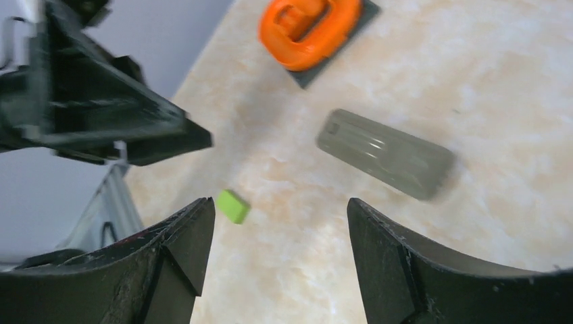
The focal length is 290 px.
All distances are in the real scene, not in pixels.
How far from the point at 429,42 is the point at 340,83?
0.101 m

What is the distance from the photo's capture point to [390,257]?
89mm

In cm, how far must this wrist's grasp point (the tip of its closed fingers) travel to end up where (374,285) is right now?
6.1

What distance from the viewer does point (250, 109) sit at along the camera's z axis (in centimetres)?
42.7

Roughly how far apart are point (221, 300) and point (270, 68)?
0.320 metres

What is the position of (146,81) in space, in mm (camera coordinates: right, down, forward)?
(-281, -166, 583)

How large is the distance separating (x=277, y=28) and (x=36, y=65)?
0.285 m

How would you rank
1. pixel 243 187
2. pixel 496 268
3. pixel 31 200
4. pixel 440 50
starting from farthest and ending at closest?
pixel 31 200, pixel 243 187, pixel 440 50, pixel 496 268

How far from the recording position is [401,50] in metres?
0.311

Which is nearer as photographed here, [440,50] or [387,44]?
[440,50]

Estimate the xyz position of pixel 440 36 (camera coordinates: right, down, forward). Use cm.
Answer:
(15.4, -12.7, 28.9)

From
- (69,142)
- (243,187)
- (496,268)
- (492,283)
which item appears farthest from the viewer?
(243,187)

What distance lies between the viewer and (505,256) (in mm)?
214

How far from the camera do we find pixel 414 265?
0.073 m

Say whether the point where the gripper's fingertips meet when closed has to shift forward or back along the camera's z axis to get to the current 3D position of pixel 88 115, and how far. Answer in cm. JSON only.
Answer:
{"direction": "forward", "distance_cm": 3.8}

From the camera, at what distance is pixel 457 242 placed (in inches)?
9.13

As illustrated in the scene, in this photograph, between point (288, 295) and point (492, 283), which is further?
point (288, 295)

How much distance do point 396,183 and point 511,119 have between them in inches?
4.09

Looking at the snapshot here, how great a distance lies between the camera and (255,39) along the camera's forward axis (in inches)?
18.32

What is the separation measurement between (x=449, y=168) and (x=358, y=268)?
16.9cm

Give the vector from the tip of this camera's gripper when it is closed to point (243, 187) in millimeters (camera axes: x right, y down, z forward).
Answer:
(-54, 11, 242)

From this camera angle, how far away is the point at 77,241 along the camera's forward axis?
640 mm

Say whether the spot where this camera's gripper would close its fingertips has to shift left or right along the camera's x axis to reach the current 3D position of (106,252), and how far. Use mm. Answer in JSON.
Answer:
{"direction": "left", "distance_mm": 46}

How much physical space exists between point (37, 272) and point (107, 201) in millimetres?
658

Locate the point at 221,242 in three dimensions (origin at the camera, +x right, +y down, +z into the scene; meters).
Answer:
(-0.087, 0.105, 0.387)

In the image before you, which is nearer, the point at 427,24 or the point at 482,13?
the point at 482,13

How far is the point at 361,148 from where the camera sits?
287mm
